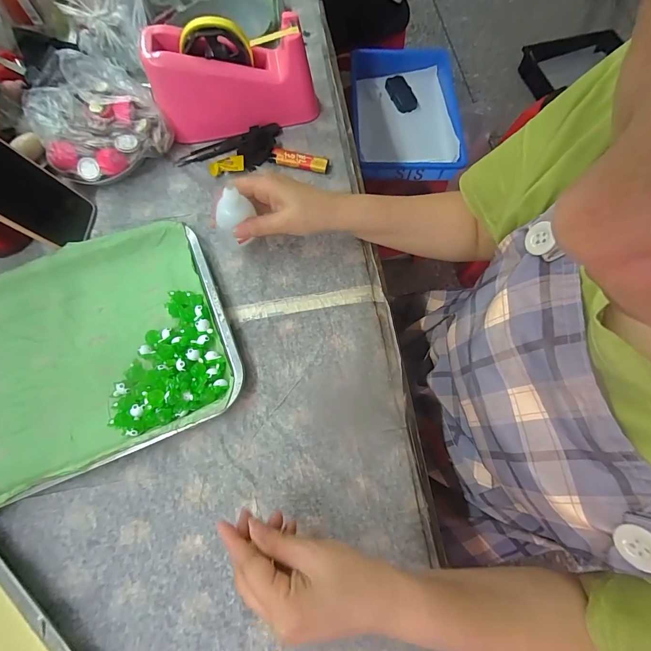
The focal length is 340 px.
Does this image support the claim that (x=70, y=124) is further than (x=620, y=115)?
Yes

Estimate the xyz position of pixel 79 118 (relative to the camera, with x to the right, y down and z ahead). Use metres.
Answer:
(-0.296, -0.249, 0.415)

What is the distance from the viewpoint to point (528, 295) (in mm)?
254

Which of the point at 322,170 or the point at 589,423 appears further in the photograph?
the point at 322,170

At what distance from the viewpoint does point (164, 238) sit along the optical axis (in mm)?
409

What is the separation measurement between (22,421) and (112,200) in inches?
10.83

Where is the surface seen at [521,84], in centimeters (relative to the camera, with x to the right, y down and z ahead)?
(81.7, -100.1, 144.4)

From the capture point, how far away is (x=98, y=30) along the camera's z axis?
484mm

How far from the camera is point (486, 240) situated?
400 mm

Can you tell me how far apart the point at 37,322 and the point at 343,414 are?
0.357 m

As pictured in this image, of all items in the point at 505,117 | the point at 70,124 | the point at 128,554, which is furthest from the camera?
the point at 505,117

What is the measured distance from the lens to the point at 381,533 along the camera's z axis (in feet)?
1.056

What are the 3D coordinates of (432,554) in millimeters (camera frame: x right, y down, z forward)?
(100, 214, 320)

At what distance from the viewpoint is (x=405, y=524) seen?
1.066 ft

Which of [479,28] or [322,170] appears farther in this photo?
[479,28]

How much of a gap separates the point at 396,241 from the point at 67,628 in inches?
19.22

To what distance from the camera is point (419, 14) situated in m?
1.557

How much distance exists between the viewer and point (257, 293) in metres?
0.403

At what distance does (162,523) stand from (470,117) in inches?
44.62

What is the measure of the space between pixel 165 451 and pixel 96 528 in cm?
8.8

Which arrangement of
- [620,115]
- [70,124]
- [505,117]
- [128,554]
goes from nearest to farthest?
1. [620,115]
2. [128,554]
3. [70,124]
4. [505,117]

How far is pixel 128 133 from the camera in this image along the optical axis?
1.405 feet

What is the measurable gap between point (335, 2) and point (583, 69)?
1202 mm
